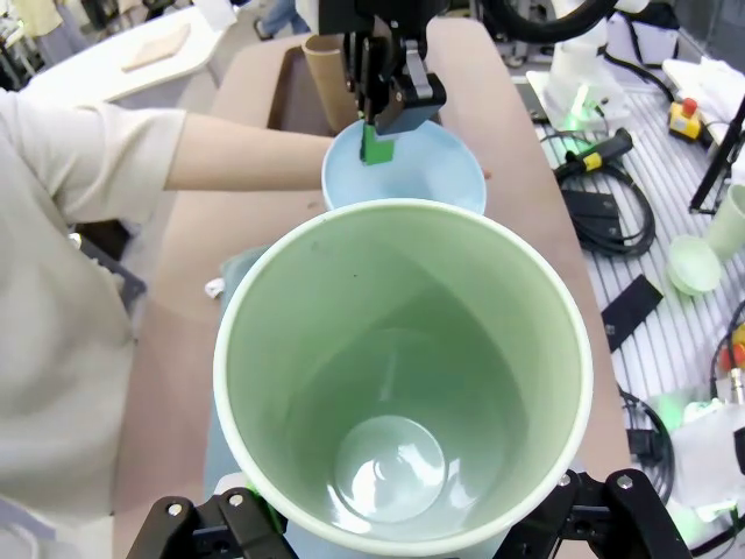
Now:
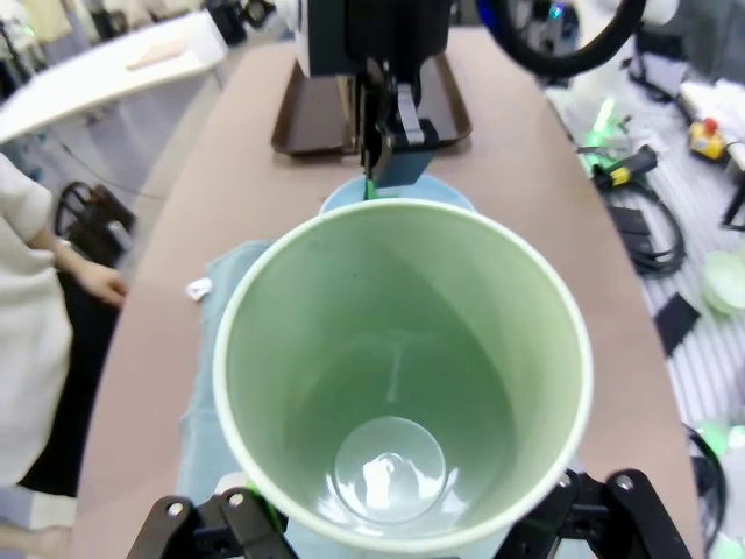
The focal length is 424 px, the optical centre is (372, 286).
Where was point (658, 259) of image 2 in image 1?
[625, 242]
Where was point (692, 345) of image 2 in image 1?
[654, 324]
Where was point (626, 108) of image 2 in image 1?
[603, 92]
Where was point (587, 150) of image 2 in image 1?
[563, 134]
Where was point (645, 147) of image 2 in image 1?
[620, 130]
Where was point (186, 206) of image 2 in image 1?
[191, 214]
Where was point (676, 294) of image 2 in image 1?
[641, 276]
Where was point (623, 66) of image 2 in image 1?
[599, 53]
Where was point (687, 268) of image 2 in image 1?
[655, 250]
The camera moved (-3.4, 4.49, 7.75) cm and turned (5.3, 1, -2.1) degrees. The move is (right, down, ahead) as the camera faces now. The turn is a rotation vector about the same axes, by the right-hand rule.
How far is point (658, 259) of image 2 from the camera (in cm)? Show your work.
Same point in image 1: (625, 242)
Lens distortion: too large to triangulate
Depth ~ 58.9 cm
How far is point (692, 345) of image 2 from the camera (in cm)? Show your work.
Same point in image 1: (654, 324)
Lens distortion: too large to triangulate
Depth ~ 50.0 cm
